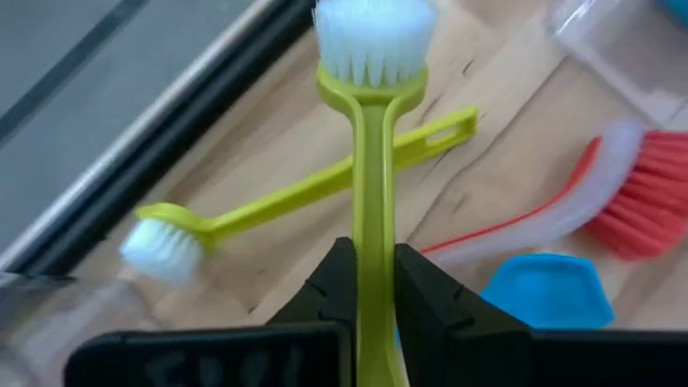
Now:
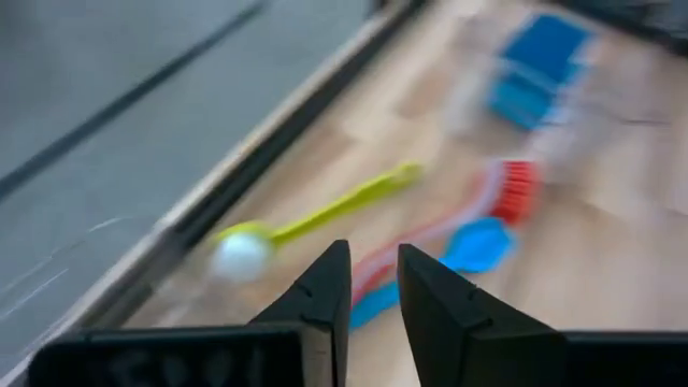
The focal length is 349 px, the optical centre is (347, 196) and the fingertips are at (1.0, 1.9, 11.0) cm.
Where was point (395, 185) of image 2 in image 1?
[433, 147]
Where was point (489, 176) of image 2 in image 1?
[607, 155]
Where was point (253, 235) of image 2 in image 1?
[178, 225]
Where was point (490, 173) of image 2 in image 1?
[611, 149]
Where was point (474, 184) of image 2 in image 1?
[579, 163]
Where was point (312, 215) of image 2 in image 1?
[274, 197]
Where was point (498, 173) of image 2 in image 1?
[626, 152]
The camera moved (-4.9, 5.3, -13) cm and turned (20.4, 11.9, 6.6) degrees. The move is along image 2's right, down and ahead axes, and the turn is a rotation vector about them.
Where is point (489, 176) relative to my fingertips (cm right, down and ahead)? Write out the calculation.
Match in image 1: (607, 155)
Lens distortion: small
Corrected for the turn = (607, 155) rotated by (-20.4, -11.9, -6.6) degrees = (511, 256)
Disparity in y = 256 - 176 = 80 px
Pixels from centre = 256 - 196 = 60 px
Depth = (focal length × move down - pixels from centre × move ahead) / disparity = (349 × 5.3 - 60 × (-13)) / 80 = (1849.7 - (-780)) / 80 = 2629.7 / 80 = 32.9 cm
Right of the camera = (x - centre x) × depth / focal length = (489 - 347) × 32.9 / 349 = 13.4 cm
Down from the camera = (y - centre y) × depth / focal length = (176 - 196) × 32.9 / 349 = -1.9 cm
Offset = (right, down, depth) - fingertips = (13.4, -1.9, 32.9) - (1.0, 1.9, 11.0) = (12.4, -3.8, 21.9) cm
Is that point where the fingertips would close? no
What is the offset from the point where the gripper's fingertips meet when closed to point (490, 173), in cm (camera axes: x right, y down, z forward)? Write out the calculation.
Match in image 1: (611, 149)
Lens distortion: small
Corrected for the turn = (611, 149) rotated by (-20.4, -11.9, -6.6) degrees = (512, 250)
Disparity in y = 250 - 173 = 77 px
Pixels from centre = 250 - 196 = 54 px
Depth = (focal length × move down - pixels from centre × move ahead) / disparity = (349 × 5.3 - 54 × (-13)) / 77 = (1849.7 - (-702)) / 77 = 2551.7 / 77 = 33.1 cm
Right of the camera = (x - centre x) × depth / focal length = (490 - 347) × 33.1 / 349 = 13.6 cm
Down from the camera = (y - centre y) × depth / focal length = (173 - 196) × 33.1 / 349 = -2.2 cm
Offset = (right, down, depth) - fingertips = (13.6, -2.2, 33.1) - (1.0, 1.9, 11.0) = (12.6, -4.1, 22.1) cm
Is that point where the fingertips would close? no
